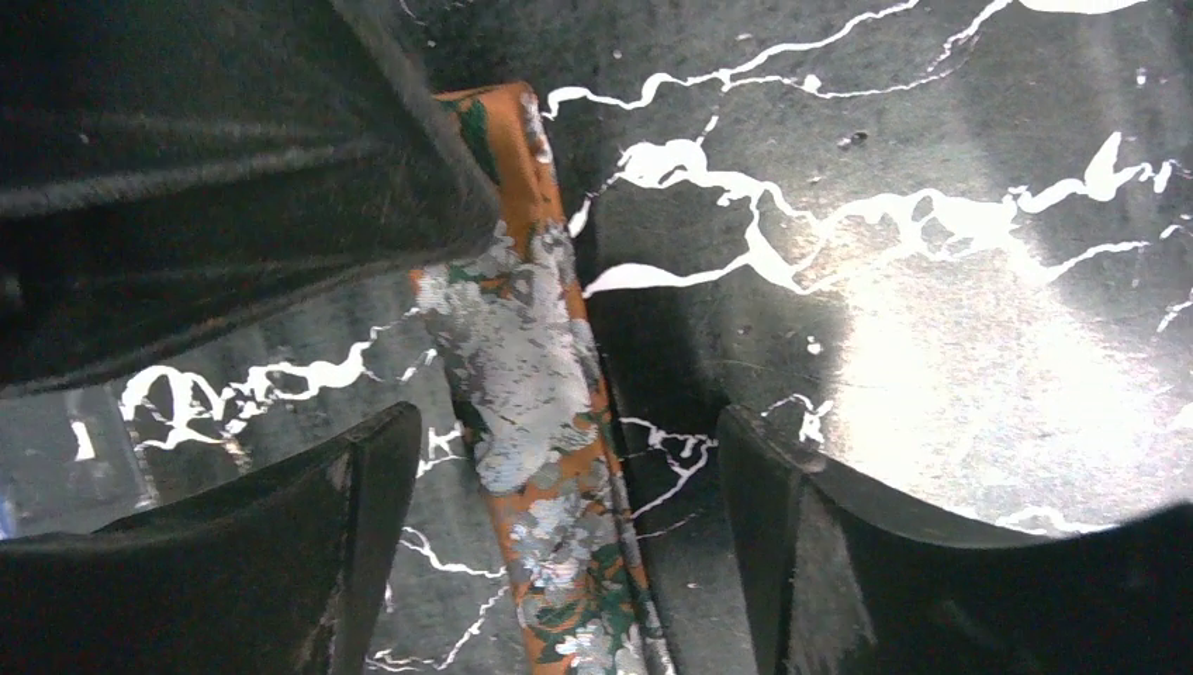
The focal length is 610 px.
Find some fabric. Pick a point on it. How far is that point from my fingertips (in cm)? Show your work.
Where the fingertips would meet: pixel (565, 416), depth ~ 14.9 cm
Fabric: pixel (498, 298), depth ~ 13.4 cm
Ahead = object depth - fingertip depth = 13.4 - 14.9 = -1.5 cm
Right of the fingertips ~ -1.4 cm
Down from the fingertips ~ -2.7 cm
Straight-line distance = sqrt(ahead**2 + right**2 + down**2) = sqrt((-1.5)**2 + (-1.4)**2 + (-2.7)**2) = 3.4 cm
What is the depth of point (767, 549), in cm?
10.3
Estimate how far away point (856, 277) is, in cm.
14.3
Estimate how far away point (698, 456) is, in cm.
15.7
